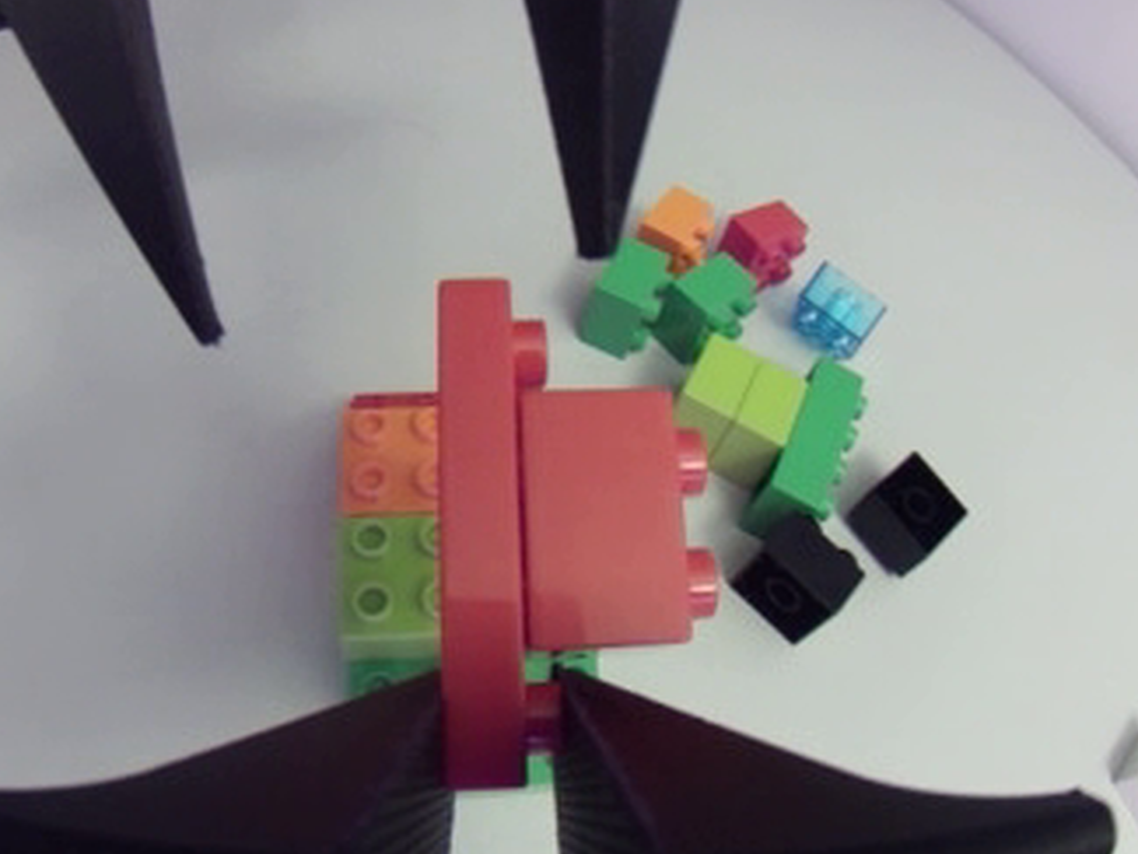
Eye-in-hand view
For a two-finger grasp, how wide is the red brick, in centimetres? Approximately 2.3 centimetres.
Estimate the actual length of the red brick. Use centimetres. 3.8 centimetres.
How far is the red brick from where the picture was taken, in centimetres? I'd say 11.6 centimetres.
